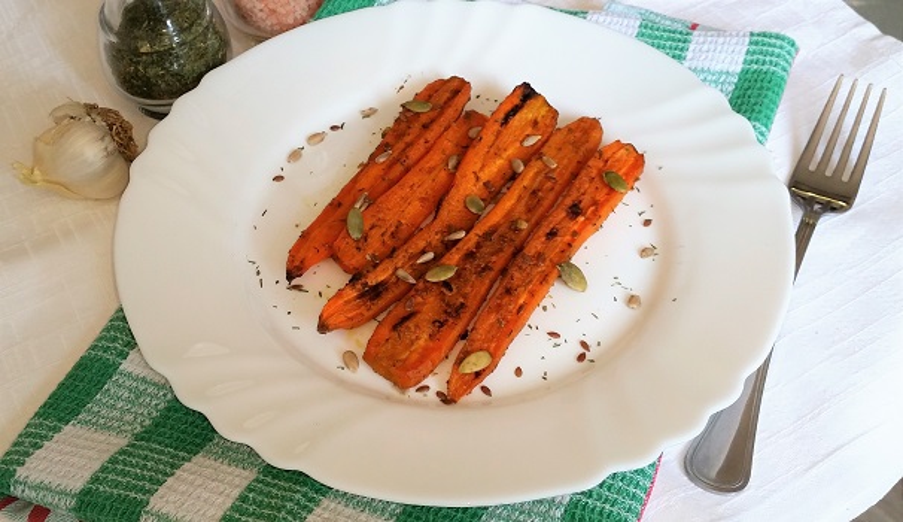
> Teleop here, how wide is the roasted carrot at [477, 261] so I can set the jaws? Reply in plain English.
The width across the roasted carrot at [477, 261] works out to 2.0 cm.
> Estimate the true distance between the fork handle at [741, 416] and the roasted carrot at [477, 261]. Reply in plain English.
The vector from the fork handle at [741, 416] to the roasted carrot at [477, 261] has a length of 11.9 cm.
> How broad is the fork tines? Reply in plain English.
Side to side, the width of the fork tines is about 2.6 cm.
